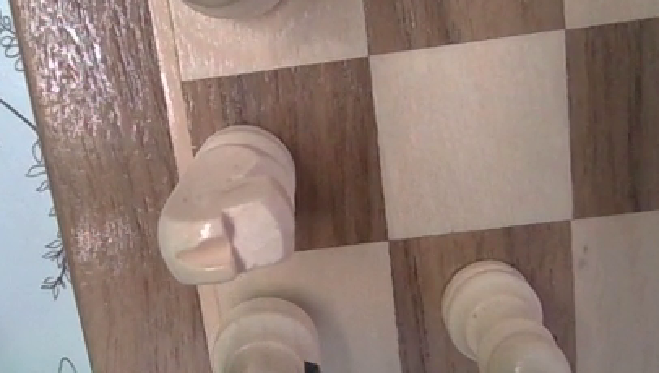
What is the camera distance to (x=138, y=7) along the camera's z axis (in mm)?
107

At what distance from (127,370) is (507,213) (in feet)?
0.236

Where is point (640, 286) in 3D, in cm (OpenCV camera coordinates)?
(5.1, 1.7, 12.1)

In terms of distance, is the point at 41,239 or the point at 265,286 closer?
the point at 265,286

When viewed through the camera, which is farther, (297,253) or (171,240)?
(297,253)

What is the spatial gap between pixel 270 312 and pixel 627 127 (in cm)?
6.4

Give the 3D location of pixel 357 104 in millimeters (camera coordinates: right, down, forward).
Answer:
(4, -13, 112)

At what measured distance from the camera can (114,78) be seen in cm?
11.0

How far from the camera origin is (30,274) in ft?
0.470

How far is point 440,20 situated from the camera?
109 millimetres

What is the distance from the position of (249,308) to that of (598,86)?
0.065 metres

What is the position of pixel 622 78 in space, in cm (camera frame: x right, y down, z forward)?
(4.5, -1.7, 11.2)

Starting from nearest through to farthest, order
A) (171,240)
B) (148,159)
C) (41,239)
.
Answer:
(171,240) → (148,159) → (41,239)

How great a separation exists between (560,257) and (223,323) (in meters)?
0.057

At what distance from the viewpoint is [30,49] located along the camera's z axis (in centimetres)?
10.8

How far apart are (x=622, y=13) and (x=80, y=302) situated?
0.100 metres

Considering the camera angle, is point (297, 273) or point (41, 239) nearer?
point (297, 273)

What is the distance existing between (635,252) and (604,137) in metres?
0.020

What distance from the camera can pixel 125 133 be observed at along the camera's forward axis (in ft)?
0.369

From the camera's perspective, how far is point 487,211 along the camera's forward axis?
0.385ft

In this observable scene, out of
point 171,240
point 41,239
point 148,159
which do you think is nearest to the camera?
point 171,240

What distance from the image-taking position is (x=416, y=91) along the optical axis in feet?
0.367

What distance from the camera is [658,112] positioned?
0.373ft
